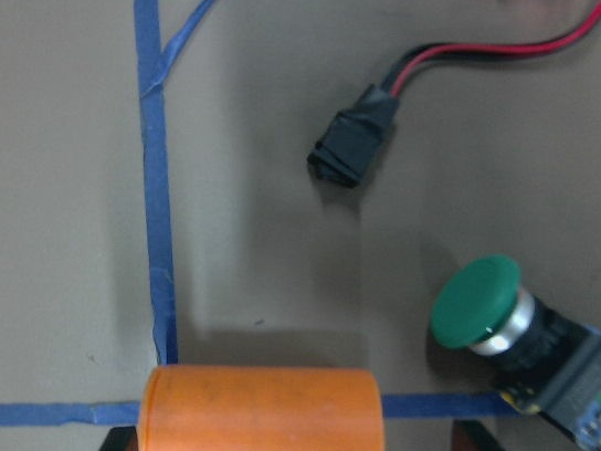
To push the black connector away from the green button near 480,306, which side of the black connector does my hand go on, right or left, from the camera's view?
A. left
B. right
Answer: B
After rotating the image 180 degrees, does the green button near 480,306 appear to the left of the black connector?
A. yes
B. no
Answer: A
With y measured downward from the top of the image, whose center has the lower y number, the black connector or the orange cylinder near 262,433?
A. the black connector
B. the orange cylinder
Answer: A
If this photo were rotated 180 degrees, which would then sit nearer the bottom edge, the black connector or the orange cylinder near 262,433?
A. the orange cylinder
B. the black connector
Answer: B
